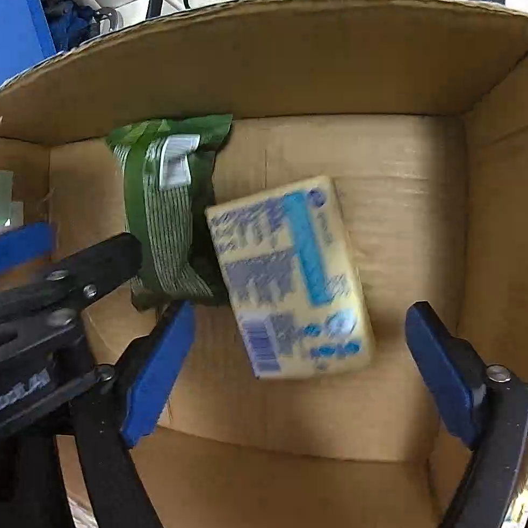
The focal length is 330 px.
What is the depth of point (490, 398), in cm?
5.7
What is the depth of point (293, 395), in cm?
20.0
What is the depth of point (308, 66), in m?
0.12
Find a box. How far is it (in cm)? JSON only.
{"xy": [520, 201], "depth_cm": 11.4}
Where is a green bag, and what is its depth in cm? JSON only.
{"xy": [167, 211], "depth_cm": 16.2}
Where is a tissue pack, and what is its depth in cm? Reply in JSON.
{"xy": [296, 276], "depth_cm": 14.6}
